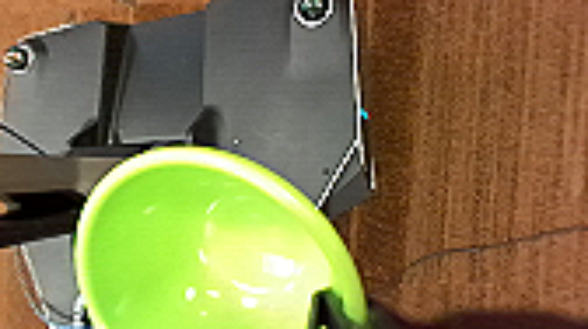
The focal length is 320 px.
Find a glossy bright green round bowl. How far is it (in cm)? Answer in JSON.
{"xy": [211, 250], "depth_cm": 16.6}
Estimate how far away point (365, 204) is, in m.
0.692
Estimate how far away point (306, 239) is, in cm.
16.3
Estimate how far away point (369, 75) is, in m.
0.690
